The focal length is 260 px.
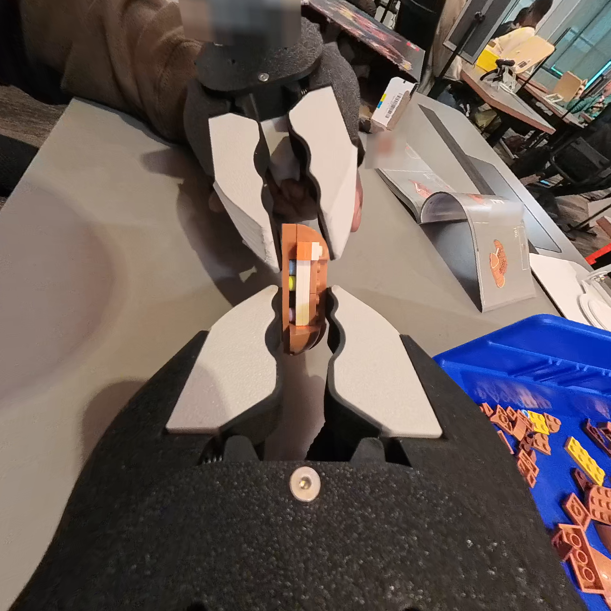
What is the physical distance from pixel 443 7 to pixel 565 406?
223.8 centimetres

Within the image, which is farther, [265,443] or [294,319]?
[265,443]

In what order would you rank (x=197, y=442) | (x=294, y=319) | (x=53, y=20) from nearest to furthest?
1. (x=197, y=442)
2. (x=294, y=319)
3. (x=53, y=20)

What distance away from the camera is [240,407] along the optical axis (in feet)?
0.22

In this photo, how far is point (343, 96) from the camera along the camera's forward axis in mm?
135

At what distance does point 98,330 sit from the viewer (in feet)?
0.48

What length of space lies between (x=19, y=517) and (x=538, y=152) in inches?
188.22

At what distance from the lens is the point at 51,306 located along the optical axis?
145 mm

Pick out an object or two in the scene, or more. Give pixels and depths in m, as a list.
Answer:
- open grey instruction booklet (479, 238): 0.279 m
- assembly (302, 291): 0.120 m

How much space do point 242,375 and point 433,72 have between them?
236.9cm

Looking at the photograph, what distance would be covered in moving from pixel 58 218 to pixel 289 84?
0.17 metres

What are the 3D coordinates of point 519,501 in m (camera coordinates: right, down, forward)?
(0.043, 0.040, 0.052)

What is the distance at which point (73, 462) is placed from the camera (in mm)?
116

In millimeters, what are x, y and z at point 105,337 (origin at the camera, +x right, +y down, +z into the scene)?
(-114, 18, 146)

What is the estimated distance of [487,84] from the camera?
6.394 ft

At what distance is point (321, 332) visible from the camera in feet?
0.43

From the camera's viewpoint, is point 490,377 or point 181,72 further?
point 181,72

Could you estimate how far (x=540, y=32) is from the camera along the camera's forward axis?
14.629 feet
